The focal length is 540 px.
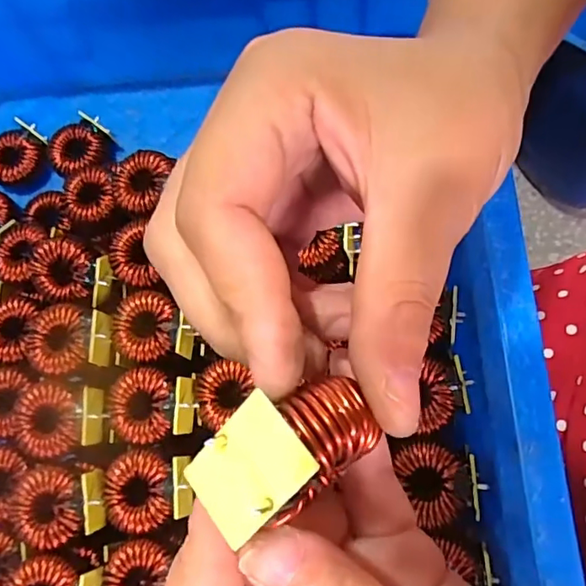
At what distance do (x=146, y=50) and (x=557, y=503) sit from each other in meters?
0.33

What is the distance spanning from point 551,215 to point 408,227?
1.03 m

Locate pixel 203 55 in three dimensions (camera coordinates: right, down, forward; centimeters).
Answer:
(-5.8, -15.3, 34.5)

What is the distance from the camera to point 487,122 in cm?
13.5

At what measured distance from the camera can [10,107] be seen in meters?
0.37

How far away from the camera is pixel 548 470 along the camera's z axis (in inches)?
7.71

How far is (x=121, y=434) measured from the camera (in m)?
0.25

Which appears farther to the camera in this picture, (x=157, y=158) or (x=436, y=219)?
(x=157, y=158)

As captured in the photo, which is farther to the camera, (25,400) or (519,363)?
(25,400)

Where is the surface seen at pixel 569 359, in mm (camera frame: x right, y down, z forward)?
(204, 49, 395)

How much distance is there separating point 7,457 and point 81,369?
6.1 centimetres

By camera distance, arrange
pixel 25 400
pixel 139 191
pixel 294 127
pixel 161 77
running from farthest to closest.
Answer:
pixel 161 77 > pixel 139 191 > pixel 25 400 > pixel 294 127

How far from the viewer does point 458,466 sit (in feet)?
0.76

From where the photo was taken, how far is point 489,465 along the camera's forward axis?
0.24 m

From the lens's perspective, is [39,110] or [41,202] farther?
[39,110]

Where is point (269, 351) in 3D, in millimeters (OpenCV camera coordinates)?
(-5, 12, 109)

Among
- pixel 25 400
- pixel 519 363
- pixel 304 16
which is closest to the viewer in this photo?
pixel 519 363

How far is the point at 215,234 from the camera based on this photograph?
0.11 m

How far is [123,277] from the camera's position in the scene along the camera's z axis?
27.5 cm

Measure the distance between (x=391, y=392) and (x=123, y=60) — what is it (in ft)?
1.05

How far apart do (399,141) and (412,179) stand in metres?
0.01

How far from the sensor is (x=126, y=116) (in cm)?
35.7
